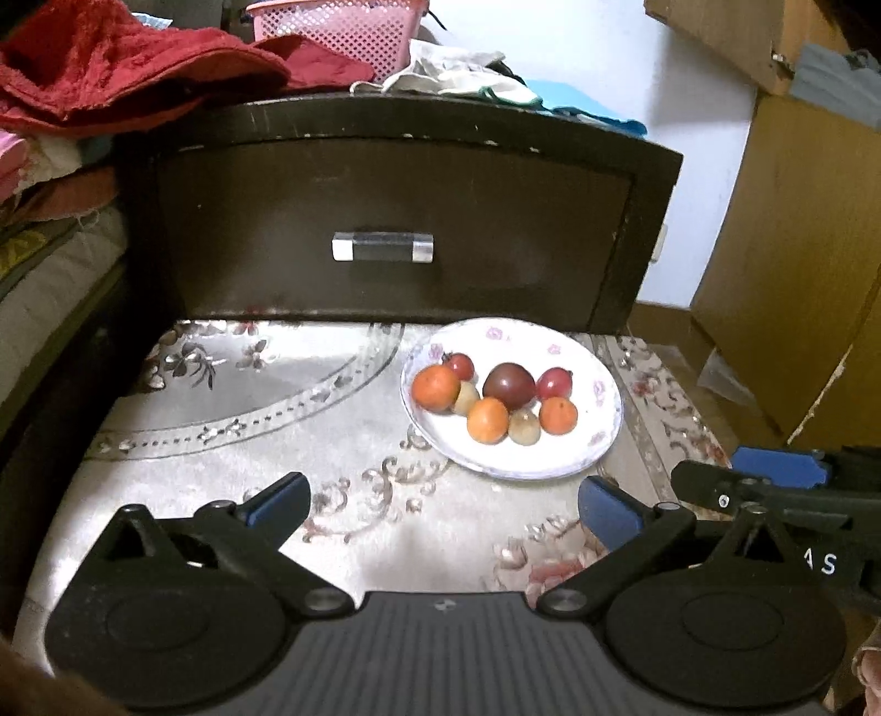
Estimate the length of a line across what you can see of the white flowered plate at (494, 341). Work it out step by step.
Real span ≈ 17.8 cm
Edges: (402, 374), (620, 425)
Span in the image = sqrt((620 - 402)^2 + (425 - 374)^2) = 224 px
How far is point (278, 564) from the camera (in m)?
0.069
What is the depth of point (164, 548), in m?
0.063
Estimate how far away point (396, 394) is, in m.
0.354
